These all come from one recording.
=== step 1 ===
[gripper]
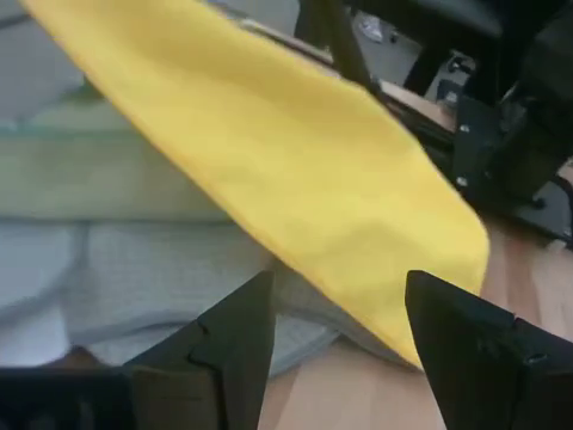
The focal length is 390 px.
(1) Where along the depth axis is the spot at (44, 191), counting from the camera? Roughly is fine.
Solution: 210 mm
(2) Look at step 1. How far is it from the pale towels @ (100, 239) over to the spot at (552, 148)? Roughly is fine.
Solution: 346 mm
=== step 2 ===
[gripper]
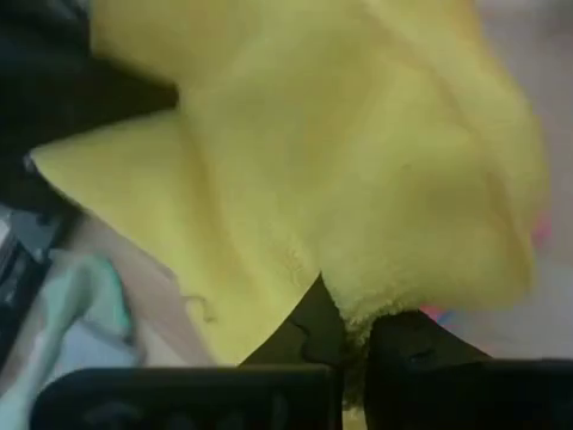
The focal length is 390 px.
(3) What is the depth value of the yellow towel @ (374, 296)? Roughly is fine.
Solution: 83 mm
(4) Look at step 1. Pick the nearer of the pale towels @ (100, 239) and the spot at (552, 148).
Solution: The pale towels @ (100, 239)
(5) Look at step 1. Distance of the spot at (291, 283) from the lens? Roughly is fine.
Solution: 227 mm
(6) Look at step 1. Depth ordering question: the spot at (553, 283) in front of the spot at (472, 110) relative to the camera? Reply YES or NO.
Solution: YES
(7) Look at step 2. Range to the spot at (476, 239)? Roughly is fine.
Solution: 98 mm
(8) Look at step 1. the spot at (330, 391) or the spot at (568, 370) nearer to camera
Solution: The spot at (568, 370)
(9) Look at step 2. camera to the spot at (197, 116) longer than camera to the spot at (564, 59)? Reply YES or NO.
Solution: NO
